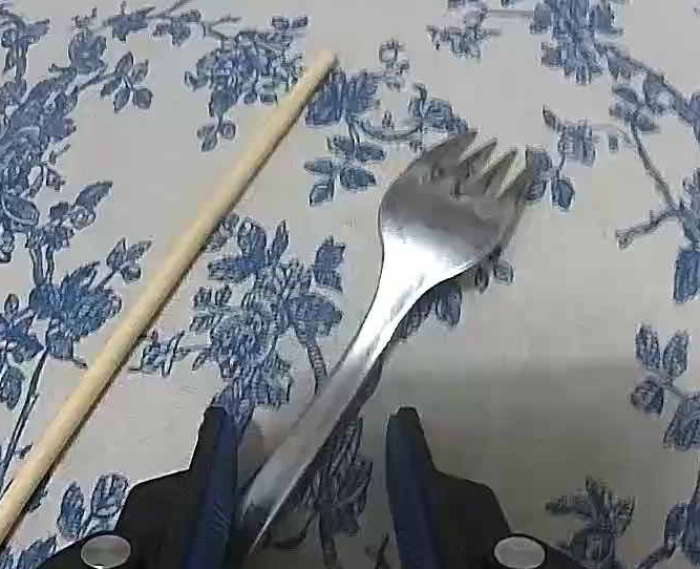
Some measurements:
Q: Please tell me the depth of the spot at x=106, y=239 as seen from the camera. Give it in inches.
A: 6.2 inches
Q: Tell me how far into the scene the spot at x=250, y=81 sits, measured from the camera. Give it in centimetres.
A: 18.5 centimetres
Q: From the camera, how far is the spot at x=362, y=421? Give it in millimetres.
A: 133 millimetres
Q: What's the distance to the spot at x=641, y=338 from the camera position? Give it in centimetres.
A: 14.1 centimetres
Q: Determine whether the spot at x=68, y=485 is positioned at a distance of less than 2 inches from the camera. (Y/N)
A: N
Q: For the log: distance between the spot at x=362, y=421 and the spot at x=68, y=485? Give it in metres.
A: 0.065 metres
